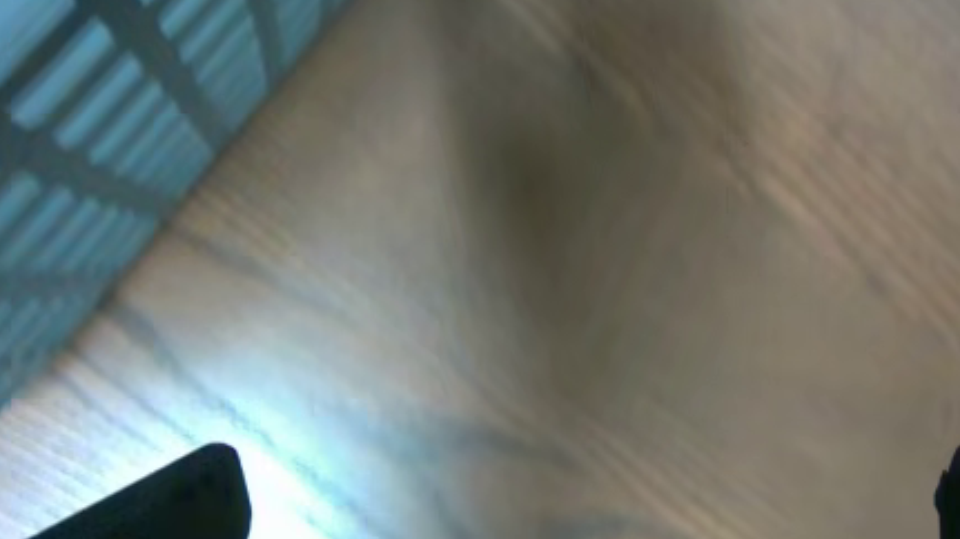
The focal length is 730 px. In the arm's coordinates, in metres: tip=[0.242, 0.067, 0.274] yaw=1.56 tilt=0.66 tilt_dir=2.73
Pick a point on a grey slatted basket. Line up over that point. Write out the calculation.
Grey slatted basket: pixel (25, 199)
Where the gripper would land: (418, 374)
Offset right in the picture ≈ -0.115 m
Offset up in the picture ≈ 0.053 m
Picture right, in the arm's axes = (cos(yaw), sin(yaw)) = (cos(1.56), sin(1.56)) = (0.011, 1.000)
Picture up, in the arm's axes = (-sin(yaw), cos(yaw)) = (-1.000, 0.011)
Move = offset right · picture right + offset up · picture up = -0.115 · (0.011, 1.000) + 0.053 · (-1.000, 0.011) = (-0.054, -0.114) m
Target = tip + move = (0.242, 0.067) + (-0.054, -0.114) = (0.188, -0.047) m
Distance to move = √((-0.054)² + (-0.114)²) = 0.126 m
Lined up to begin with (within 0.02 m)? 0.126 ≥ 0.02, so no
